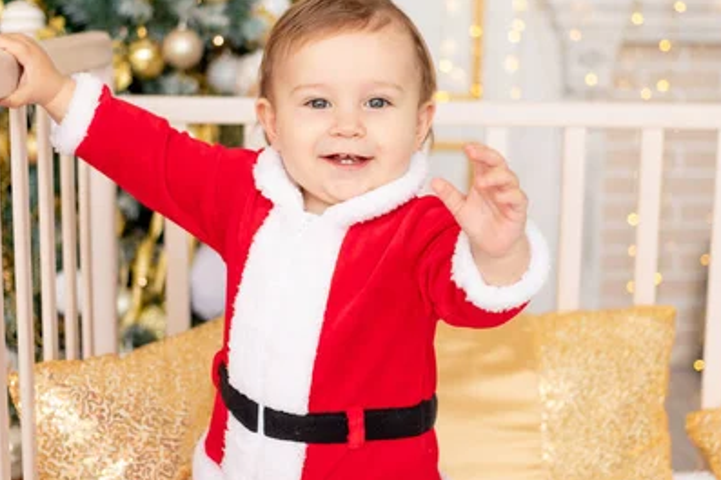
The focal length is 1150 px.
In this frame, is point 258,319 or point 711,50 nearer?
point 258,319

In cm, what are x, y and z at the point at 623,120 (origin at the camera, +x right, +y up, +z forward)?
(35, 16, 153)

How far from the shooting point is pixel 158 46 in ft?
6.22

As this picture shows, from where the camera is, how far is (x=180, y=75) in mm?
1930

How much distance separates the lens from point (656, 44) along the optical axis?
2807 mm

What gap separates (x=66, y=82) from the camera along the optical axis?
109 centimetres

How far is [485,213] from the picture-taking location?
873 mm

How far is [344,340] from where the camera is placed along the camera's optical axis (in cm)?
101

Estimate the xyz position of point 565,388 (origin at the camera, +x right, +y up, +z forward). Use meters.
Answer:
(0.25, -0.18, 1.41)

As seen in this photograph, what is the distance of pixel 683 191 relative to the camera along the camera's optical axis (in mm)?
2904

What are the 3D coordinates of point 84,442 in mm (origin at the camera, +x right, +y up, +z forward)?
(-298, -218, 1255)

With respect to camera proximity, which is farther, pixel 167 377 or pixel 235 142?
pixel 235 142

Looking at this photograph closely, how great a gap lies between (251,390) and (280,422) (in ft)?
0.14

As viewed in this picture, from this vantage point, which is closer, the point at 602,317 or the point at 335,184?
the point at 335,184

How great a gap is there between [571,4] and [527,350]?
1.50 metres

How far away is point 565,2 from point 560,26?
0.20ft

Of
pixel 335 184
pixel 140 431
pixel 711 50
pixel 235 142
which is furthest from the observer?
pixel 711 50

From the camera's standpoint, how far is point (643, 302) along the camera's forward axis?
5.17ft

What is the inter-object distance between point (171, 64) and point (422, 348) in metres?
1.03

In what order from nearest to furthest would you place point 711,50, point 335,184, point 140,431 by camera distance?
point 335,184 → point 140,431 → point 711,50

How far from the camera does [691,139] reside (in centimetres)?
288

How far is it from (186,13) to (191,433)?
0.83 m

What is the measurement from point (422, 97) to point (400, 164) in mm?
69
